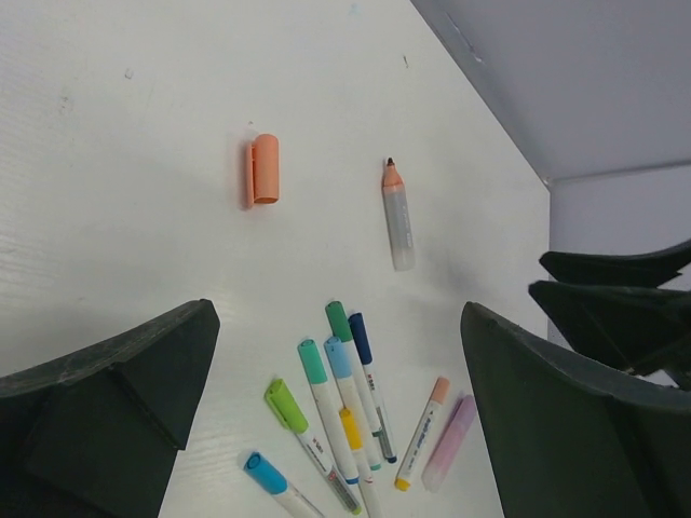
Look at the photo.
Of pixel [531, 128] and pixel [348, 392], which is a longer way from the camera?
Pixel [531, 128]
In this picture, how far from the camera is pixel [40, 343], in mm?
175 millimeters
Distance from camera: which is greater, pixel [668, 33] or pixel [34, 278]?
Pixel [668, 33]
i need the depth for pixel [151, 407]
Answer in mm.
104 millimeters
